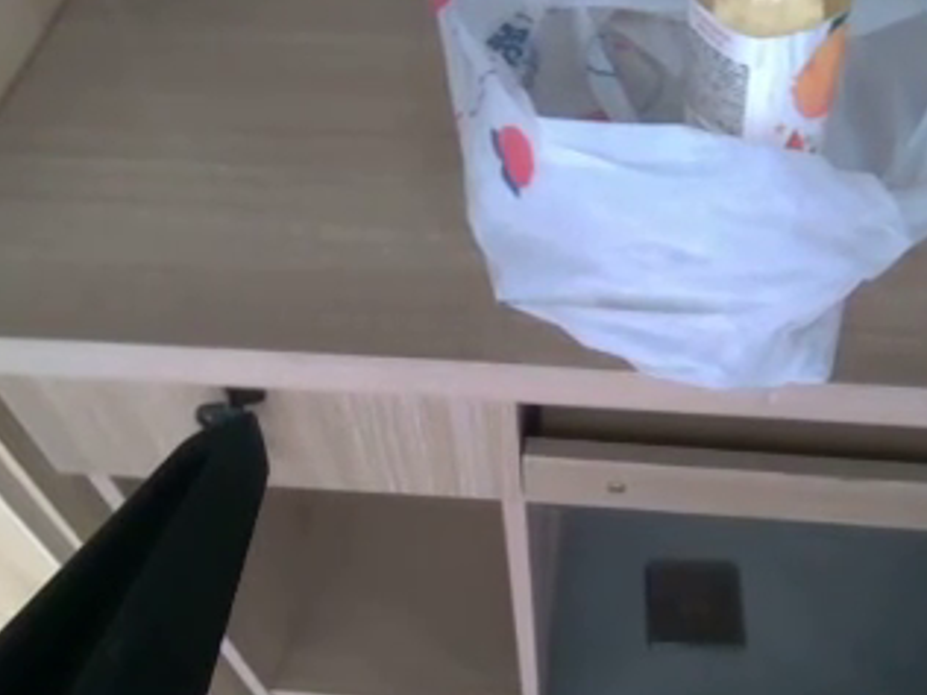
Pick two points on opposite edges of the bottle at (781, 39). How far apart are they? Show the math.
Real size ≈ 6.5 cm
Edge pixels: (691, 32), (843, 45)
Apparent size = √((843 - 691)² + (45 - 32)²) = 153 px
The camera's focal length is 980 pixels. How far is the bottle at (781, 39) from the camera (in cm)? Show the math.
Distance from the camera = focal length · real size / apparent size = 980 · 6.5 / 153 = 41.6 cm
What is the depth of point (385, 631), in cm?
102.2
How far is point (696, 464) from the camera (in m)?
0.55
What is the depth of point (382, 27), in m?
0.61
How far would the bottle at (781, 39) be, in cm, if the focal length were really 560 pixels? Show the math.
Distance from the camera = focal length · real size / apparent size = 560 · 6.5 / 153 = 23.8 cm
